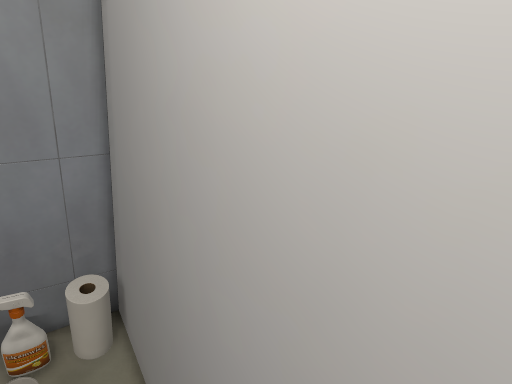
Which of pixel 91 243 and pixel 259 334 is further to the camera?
pixel 91 243

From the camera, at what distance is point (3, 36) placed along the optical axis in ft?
2.371

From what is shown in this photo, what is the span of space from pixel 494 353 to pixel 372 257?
85mm

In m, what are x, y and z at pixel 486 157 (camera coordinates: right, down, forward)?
(0.114, -0.017, 0.178)

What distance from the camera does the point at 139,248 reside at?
2.739 feet

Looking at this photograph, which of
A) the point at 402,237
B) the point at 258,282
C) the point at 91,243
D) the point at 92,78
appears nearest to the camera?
the point at 402,237

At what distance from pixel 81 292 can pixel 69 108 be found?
508 millimetres

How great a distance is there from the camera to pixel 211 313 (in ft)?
1.700

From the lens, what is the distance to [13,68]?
0.756 metres

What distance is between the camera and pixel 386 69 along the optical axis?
0.217 m

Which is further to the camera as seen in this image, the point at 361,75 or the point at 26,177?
the point at 26,177

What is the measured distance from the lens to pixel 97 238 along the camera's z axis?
105.5cm

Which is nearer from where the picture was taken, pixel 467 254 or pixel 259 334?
pixel 467 254

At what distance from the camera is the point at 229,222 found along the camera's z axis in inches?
16.75

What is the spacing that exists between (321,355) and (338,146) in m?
0.184

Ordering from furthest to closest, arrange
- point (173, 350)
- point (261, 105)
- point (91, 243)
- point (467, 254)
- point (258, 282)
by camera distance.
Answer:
point (91, 243)
point (173, 350)
point (258, 282)
point (261, 105)
point (467, 254)

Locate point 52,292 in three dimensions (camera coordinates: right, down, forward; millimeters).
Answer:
(-599, 296, 1062)

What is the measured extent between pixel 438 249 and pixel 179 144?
0.395 m

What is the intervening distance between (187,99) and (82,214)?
67.5 cm

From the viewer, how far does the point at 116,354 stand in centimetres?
108.9

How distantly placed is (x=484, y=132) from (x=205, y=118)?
318 millimetres

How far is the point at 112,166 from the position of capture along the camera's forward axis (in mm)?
952

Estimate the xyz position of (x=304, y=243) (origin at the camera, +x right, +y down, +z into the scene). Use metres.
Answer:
(0.042, 0.044, 0.311)
